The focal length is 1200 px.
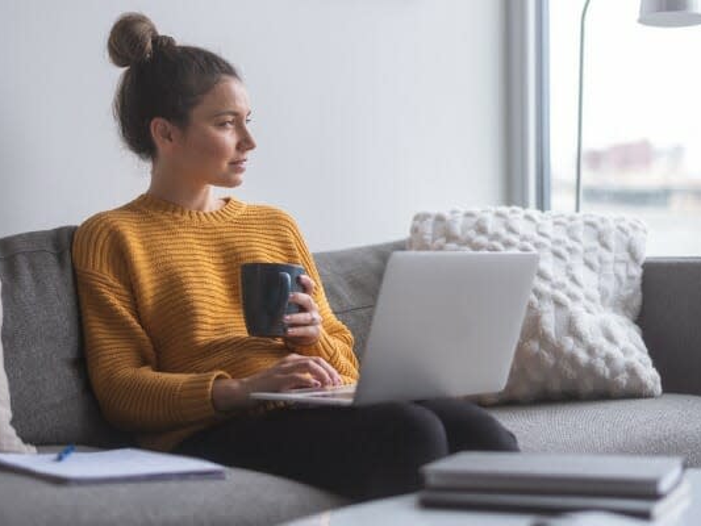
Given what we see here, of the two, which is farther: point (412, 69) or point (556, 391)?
point (412, 69)

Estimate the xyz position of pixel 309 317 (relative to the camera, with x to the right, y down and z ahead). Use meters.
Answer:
(-0.06, 0.09, 1.88)

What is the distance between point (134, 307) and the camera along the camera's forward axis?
6.49 ft

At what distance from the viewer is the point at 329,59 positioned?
9.76 feet

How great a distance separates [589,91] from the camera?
351 centimetres

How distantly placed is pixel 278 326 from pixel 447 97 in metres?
1.68

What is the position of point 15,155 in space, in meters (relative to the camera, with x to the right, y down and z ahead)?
(-0.64, -0.20, 2.29)

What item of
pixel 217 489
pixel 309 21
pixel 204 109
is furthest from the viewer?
pixel 309 21

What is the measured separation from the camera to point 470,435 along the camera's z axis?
1690 mm

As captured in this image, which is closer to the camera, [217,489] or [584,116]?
[217,489]

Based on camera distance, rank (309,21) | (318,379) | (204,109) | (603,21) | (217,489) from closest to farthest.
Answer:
(217,489) → (318,379) → (204,109) → (309,21) → (603,21)

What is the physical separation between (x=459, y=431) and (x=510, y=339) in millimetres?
149

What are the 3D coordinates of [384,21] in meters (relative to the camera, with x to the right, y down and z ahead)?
(0.09, -0.63, 3.14)

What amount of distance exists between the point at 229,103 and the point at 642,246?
96 centimetres

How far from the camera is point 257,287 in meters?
1.78

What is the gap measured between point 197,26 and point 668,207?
148cm

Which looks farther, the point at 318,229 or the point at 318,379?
the point at 318,229

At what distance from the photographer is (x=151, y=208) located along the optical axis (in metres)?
2.09

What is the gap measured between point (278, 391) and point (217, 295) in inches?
13.4

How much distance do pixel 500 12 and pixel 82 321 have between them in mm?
1998

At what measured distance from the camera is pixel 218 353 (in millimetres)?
1976

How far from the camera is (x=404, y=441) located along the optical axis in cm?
160

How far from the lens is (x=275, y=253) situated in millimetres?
2167
